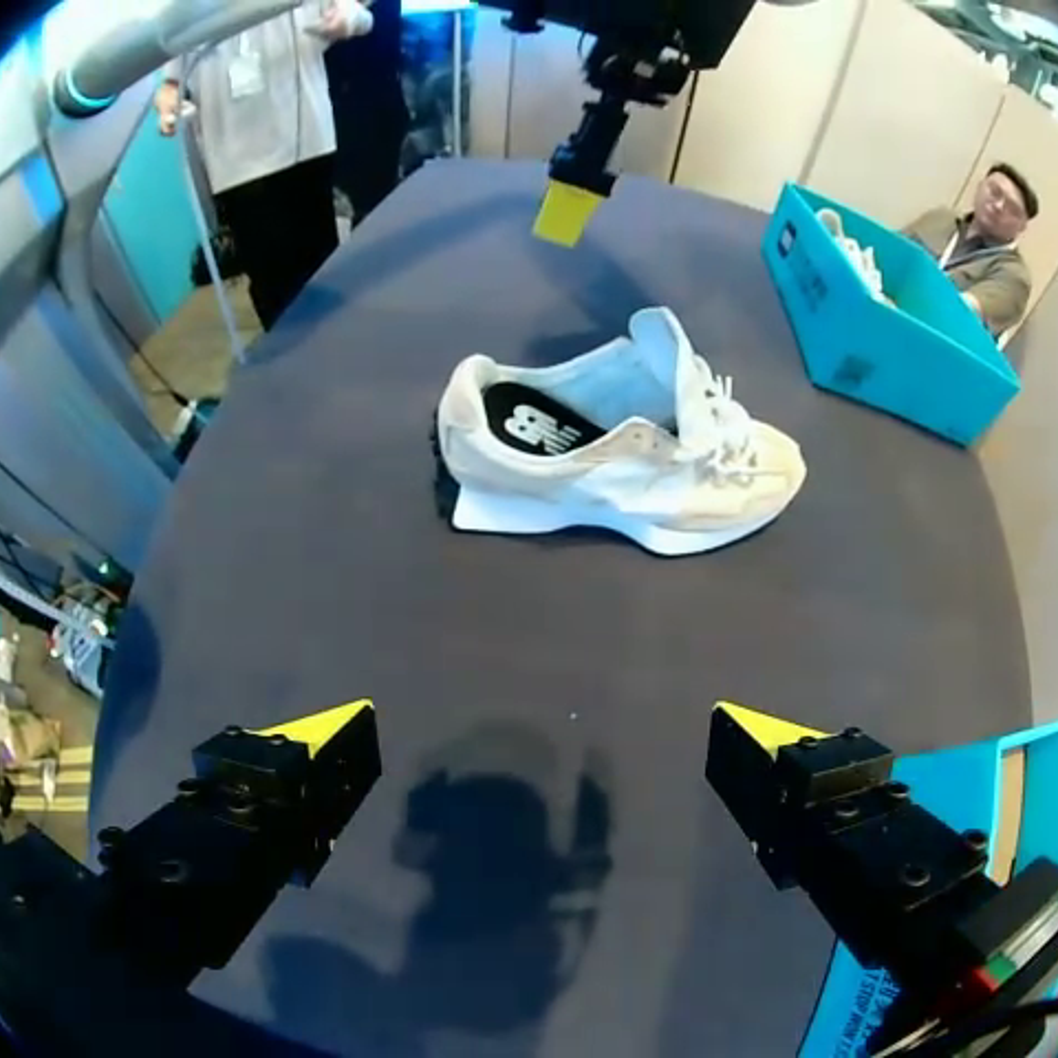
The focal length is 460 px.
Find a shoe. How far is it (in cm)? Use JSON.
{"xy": [624, 439], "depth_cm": 26.1}
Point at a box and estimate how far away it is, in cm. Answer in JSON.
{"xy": [918, 358], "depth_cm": 36.7}
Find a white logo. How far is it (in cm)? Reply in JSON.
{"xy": [530, 424], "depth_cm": 30.3}
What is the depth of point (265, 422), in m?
0.38
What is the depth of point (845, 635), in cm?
32.7
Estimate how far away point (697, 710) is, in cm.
29.8
